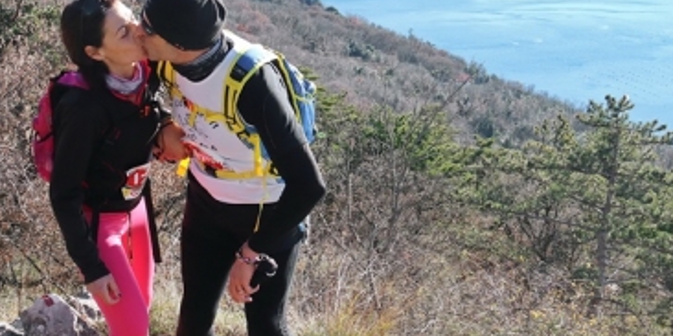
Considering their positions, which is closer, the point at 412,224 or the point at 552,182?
the point at 412,224

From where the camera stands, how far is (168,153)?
224 centimetres

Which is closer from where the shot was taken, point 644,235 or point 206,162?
point 206,162

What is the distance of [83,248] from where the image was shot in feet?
6.70

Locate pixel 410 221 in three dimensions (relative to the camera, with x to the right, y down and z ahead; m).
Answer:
(1.63, 1.18, 17.35)

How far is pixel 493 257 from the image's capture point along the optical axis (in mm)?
18736

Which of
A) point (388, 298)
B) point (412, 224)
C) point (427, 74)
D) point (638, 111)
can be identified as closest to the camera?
point (388, 298)

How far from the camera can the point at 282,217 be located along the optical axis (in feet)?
6.61

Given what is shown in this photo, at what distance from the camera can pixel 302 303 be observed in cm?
414

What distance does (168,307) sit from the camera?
3.48m

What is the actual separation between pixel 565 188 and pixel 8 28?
13954mm

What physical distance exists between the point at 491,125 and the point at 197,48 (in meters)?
47.3

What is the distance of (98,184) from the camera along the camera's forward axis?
7.06 feet

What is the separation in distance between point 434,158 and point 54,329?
57.5 feet

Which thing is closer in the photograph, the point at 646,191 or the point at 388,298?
the point at 388,298

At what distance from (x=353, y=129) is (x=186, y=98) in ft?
55.5

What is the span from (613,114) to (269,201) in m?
19.7

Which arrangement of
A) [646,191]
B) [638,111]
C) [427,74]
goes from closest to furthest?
[646,191] < [638,111] < [427,74]

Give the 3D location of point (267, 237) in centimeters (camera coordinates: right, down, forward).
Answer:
(-18, 19, 206)

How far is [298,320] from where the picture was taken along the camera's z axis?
358 cm

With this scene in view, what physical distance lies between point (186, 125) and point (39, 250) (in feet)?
19.5

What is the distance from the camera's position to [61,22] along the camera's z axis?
6.48 ft

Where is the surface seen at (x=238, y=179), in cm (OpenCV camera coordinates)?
(-27, 3, 210)
